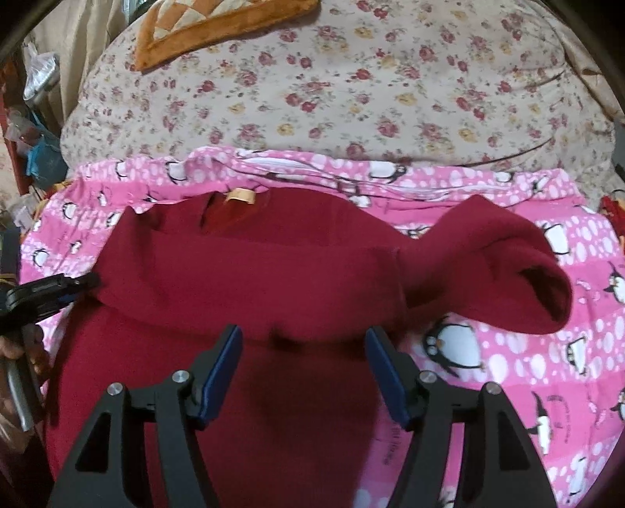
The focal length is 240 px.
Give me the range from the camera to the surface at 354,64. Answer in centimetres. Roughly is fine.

about 26 cm

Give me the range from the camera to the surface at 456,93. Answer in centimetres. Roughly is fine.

about 23 cm

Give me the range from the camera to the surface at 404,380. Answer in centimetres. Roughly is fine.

about 7 cm

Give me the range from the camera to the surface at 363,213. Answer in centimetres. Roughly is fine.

about 26 cm

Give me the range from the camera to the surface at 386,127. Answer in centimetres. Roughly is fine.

about 26 cm

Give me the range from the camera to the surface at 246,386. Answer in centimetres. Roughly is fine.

about 15 cm

